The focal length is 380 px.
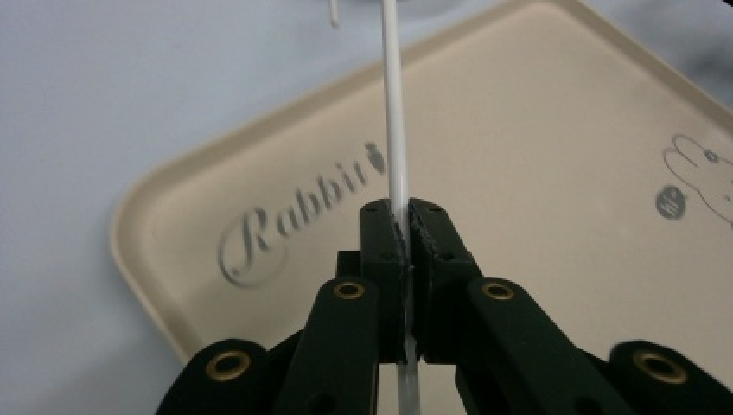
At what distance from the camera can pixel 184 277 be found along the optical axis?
0.16m

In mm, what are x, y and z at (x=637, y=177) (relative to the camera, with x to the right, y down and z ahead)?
(179, -20, 246)

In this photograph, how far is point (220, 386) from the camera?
54 millimetres

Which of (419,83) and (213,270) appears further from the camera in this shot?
(419,83)

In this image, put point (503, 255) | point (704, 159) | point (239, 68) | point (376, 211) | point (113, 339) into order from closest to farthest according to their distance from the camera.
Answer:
point (376, 211) < point (113, 339) < point (503, 255) < point (239, 68) < point (704, 159)

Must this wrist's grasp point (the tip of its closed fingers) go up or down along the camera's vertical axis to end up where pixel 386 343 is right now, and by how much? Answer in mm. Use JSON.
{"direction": "down", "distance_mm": 21}

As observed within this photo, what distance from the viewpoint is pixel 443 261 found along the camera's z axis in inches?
3.05

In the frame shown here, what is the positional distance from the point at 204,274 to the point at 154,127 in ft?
0.29

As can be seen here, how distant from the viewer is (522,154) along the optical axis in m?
0.23

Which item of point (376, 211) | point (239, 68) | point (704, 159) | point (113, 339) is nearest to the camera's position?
point (376, 211)

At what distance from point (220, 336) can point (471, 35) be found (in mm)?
258

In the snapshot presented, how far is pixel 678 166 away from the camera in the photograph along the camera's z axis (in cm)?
25.9

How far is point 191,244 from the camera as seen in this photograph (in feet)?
0.55

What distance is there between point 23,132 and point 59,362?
0.11m

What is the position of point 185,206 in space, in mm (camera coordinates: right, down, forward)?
(-84, -1, 174)

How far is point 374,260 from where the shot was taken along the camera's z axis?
78 mm

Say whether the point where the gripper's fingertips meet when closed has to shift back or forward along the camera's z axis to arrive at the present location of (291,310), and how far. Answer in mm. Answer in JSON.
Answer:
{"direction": "forward", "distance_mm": 49}

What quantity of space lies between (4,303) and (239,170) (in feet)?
0.34

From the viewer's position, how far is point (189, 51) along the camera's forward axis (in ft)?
0.73

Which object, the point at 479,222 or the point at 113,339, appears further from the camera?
the point at 479,222

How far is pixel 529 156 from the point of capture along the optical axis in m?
0.23

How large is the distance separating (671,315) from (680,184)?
3.99 inches

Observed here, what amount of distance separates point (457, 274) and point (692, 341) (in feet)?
0.66

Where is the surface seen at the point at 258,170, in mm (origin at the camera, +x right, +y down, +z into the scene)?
(-55, -19, 191)

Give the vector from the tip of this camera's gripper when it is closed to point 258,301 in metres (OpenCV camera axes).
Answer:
(-0.056, 0.033, 0.048)

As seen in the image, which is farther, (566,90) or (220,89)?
(566,90)

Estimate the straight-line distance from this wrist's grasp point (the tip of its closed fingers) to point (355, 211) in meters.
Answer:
0.08
